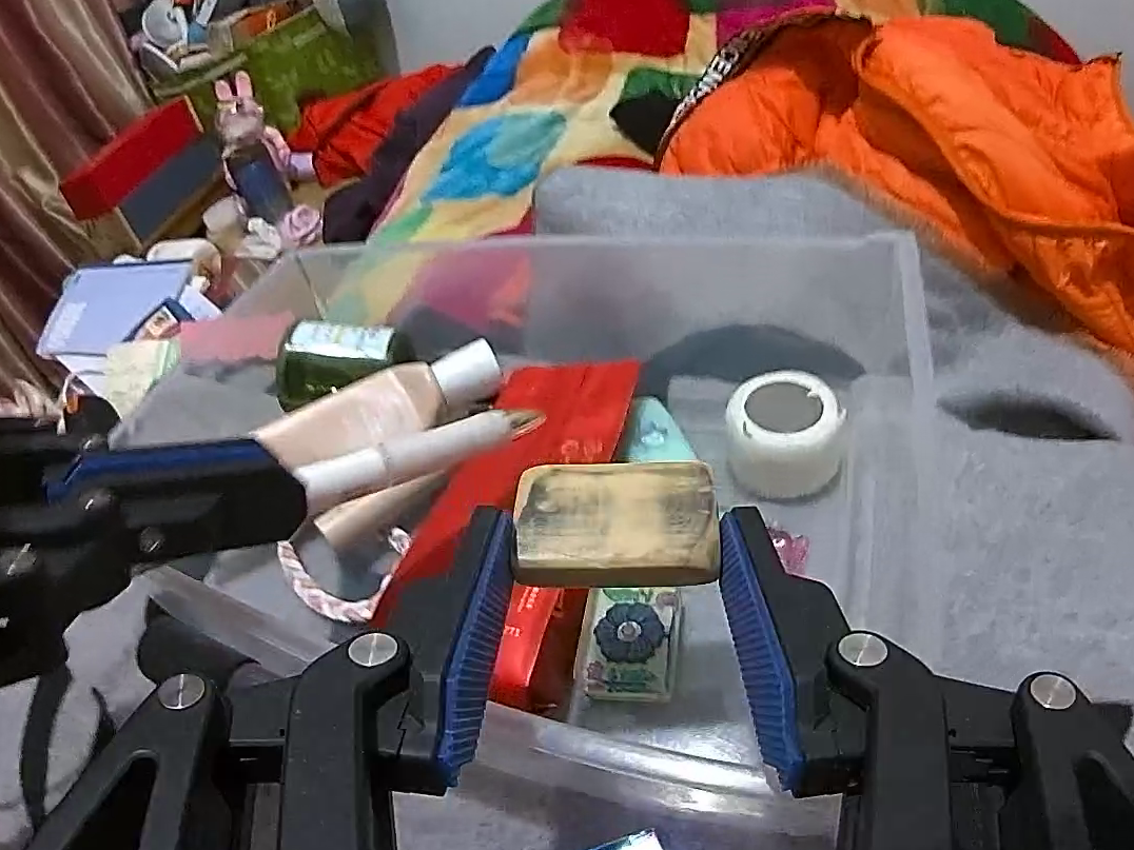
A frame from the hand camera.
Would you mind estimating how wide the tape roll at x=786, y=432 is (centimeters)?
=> 3.9 cm
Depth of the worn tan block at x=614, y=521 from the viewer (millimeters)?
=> 120 mm
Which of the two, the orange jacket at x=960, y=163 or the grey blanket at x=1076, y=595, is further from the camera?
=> the orange jacket
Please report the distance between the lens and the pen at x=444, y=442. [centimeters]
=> 15.0 cm
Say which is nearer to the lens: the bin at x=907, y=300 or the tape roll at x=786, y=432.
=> the bin
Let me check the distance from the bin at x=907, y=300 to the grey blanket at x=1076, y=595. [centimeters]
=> 10.5 cm
